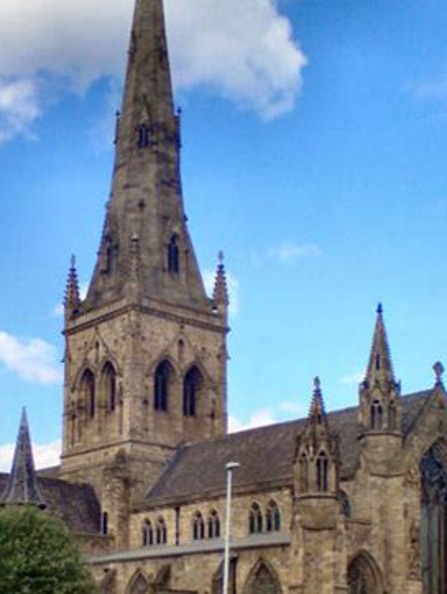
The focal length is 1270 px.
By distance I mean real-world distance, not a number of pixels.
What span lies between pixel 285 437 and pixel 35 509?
18.1 metres

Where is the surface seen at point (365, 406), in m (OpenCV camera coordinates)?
(7.02, 5.40, 62.59)

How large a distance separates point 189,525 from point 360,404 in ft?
49.3

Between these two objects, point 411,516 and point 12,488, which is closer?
point 411,516

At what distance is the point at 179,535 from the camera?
2860 inches

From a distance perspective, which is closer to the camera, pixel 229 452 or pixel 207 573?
pixel 207 573

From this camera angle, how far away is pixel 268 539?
61.2m

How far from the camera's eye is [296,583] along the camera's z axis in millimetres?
56432

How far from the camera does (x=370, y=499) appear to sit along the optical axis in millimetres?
60795

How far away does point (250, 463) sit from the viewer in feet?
235

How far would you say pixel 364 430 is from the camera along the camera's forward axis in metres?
62.4

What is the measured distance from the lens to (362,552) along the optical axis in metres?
59.6

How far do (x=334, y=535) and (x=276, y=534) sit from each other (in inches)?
248

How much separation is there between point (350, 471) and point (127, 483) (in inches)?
786

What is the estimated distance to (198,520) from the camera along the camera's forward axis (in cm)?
7185

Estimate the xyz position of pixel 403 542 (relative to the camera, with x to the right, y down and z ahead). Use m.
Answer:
(8.64, 11.79, 60.43)

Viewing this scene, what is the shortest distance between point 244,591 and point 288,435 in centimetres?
1263

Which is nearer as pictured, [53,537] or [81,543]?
[53,537]

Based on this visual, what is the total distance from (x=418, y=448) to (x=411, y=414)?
216cm

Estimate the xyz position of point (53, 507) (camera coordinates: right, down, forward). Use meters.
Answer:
(-10.31, 12.80, 76.25)

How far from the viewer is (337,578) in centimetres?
5641
